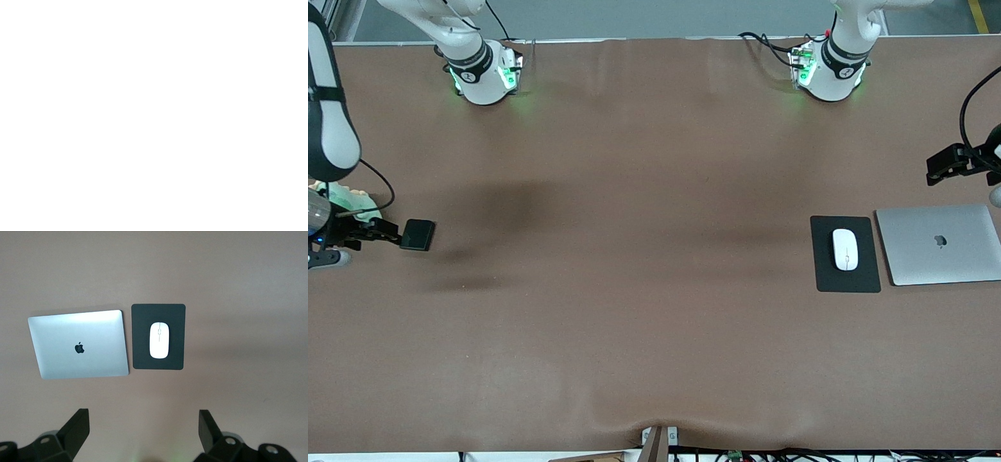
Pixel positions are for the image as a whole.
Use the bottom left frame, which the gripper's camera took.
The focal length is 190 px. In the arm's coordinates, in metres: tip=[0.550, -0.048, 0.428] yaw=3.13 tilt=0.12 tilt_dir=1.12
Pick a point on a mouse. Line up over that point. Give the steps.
Mouse: pixel (159, 340)
Spot straight below the gripper: (159, 342)
Gap right in the picture ~ 0.001 m
Gap up in the picture ~ 0.006 m
Picture right, in the arm's axes = (cos(yaw), sin(yaw)) = (cos(3.13), sin(3.13)) = (-1.000, 0.012)
Picture up, in the arm's axes = (-sin(yaw), cos(yaw)) = (-0.012, -1.000)
Move = gap right * picture right + gap up * picture up = 0.001 * (-1.000, 0.012) + 0.006 * (-0.012, -1.000) = (-0.001, -0.006) m
Goal = tip + move = (0.550, -0.048) + (-0.001, -0.006) = (0.549, -0.054) m
Distance to move = sqrt((-0.001)**2 + (-0.006)**2) = 0.006 m
Already lined up (within 0.02 m)? 0.006 < 0.02, so yes
